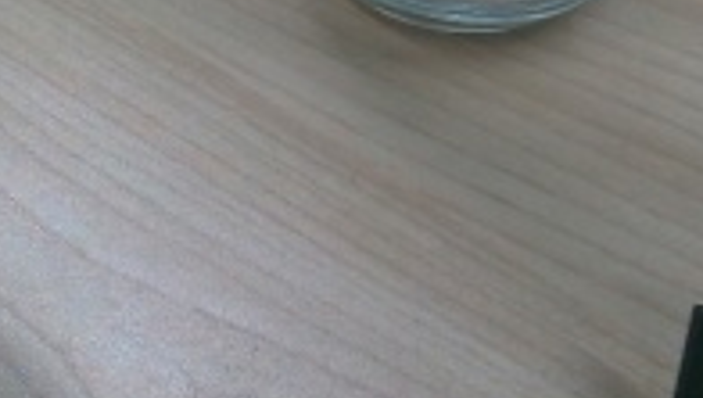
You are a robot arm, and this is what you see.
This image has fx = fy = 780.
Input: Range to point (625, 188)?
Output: I'd say 0.113m.
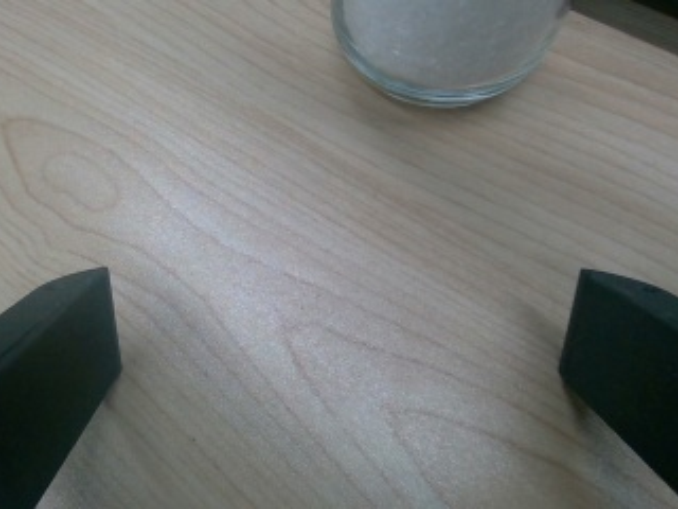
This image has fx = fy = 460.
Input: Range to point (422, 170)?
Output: I'd say 0.111m.
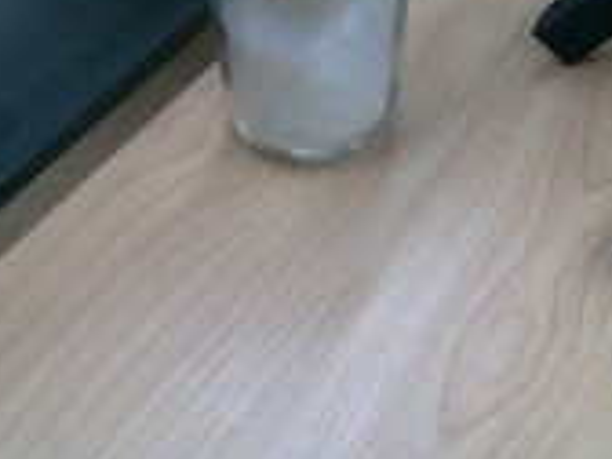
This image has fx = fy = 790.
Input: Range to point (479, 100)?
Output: I'd say 0.258m.
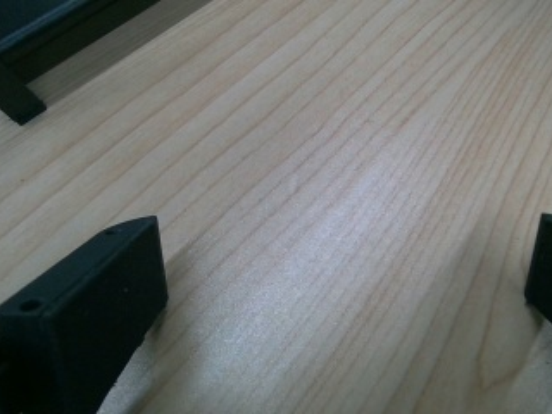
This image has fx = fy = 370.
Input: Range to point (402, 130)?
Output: I'd say 0.113m.
